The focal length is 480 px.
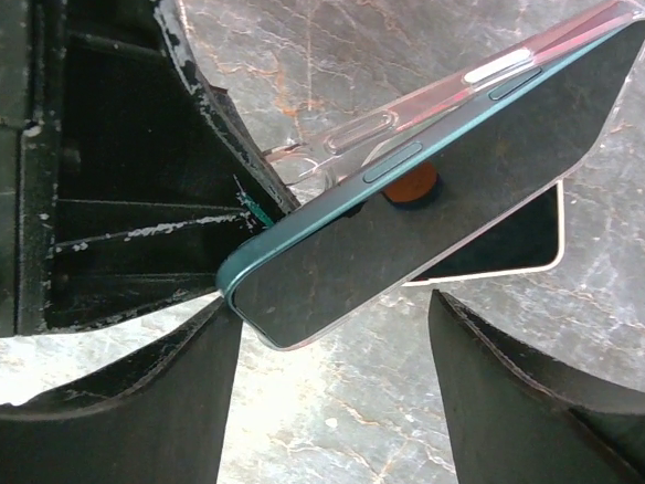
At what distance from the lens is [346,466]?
34.1 cm

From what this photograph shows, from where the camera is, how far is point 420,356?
1.079ft

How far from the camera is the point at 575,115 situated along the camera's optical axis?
0.141 metres

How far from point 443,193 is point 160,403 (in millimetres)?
91

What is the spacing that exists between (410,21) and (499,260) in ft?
0.538

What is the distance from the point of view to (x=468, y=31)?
30.1cm

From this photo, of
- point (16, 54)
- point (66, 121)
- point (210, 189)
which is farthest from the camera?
point (210, 189)

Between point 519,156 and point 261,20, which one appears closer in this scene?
point 519,156

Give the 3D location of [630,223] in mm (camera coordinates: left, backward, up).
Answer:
(-209, -313, 12)

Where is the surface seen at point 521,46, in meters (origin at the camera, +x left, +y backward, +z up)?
(-0.055, -0.129, 0.054)

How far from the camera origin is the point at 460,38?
302 millimetres

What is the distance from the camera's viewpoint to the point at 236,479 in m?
0.344

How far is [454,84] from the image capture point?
0.128 metres

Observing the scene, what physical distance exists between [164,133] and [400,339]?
260 millimetres

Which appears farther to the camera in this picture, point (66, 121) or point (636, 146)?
point (636, 146)

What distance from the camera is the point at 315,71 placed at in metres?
0.307

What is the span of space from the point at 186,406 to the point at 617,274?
0.320m

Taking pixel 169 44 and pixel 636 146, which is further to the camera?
pixel 636 146

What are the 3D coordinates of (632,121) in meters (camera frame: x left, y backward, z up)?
(-0.205, -0.305, 0.080)

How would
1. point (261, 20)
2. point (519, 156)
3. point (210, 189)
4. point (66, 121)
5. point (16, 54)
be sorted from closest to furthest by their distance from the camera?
point (16, 54) < point (66, 121) < point (210, 189) < point (519, 156) < point (261, 20)

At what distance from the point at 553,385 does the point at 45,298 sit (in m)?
0.096

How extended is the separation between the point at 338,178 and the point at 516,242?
21.8 centimetres

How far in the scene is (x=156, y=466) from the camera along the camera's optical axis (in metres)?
0.082
